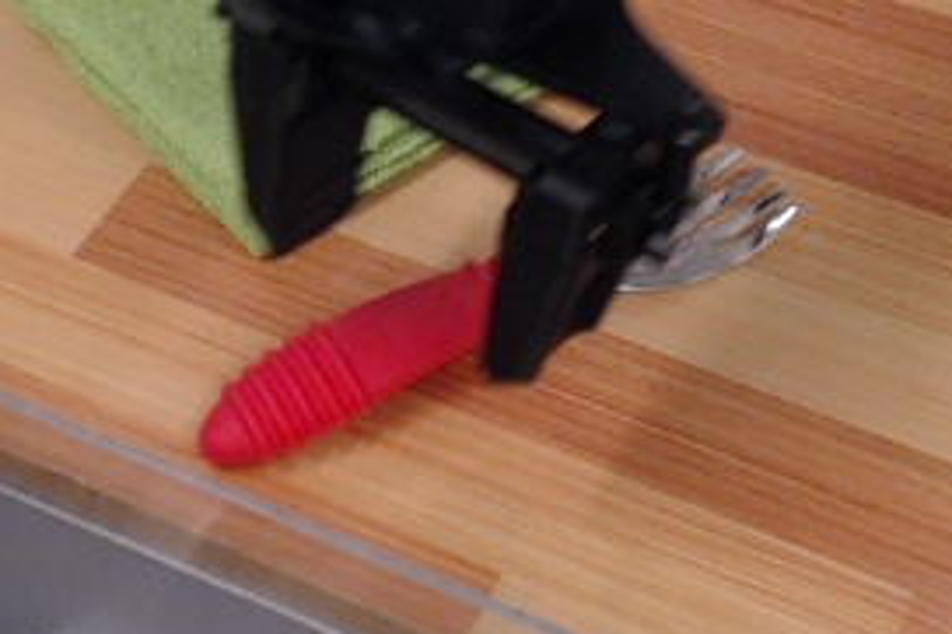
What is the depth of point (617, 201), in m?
0.35
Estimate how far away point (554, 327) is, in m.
0.36
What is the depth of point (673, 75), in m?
0.35
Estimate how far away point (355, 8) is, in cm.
38.5
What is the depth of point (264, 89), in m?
0.38
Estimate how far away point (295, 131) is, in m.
0.39
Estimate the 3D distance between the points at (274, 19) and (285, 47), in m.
0.005
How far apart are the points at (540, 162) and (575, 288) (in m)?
0.02
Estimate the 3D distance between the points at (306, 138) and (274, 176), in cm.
0.9
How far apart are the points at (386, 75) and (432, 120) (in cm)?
1.1
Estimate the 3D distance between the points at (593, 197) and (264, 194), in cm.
7.7
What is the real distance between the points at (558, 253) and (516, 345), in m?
0.03
